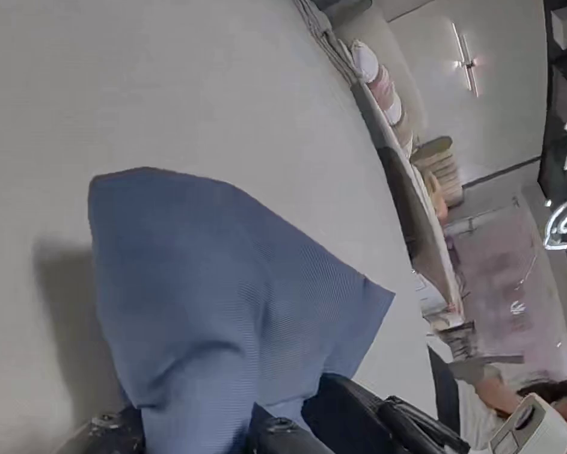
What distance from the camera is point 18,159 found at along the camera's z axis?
95 mm

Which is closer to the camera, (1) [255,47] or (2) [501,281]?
(1) [255,47]

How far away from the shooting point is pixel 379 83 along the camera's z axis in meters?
2.76

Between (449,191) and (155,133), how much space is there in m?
5.91

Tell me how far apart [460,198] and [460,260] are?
4.601 ft

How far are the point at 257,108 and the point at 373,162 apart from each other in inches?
23.88

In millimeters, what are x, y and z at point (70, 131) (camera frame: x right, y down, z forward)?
(-86, -43, 120)

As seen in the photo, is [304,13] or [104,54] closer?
[104,54]

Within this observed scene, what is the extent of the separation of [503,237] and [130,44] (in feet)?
23.29

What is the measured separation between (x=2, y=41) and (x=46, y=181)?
2.92 inches

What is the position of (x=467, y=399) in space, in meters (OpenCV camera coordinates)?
(0.636, 0.531, 0.945)

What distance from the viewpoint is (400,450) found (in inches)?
5.43

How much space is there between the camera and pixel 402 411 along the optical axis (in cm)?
15.7

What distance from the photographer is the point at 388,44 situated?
281.7cm

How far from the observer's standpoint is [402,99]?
3416mm

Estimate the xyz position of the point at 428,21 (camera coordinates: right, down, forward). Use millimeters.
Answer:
(1483, -1963, 2802)

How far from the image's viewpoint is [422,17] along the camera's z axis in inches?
108.72

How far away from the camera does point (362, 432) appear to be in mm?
150

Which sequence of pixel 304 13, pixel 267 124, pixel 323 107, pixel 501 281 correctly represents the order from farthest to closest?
pixel 501 281
pixel 304 13
pixel 323 107
pixel 267 124

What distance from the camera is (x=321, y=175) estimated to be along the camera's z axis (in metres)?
0.40

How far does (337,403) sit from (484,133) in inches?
203.42

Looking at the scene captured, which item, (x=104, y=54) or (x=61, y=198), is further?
(x=104, y=54)

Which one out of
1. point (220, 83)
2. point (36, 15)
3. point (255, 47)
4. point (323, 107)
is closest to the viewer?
point (36, 15)
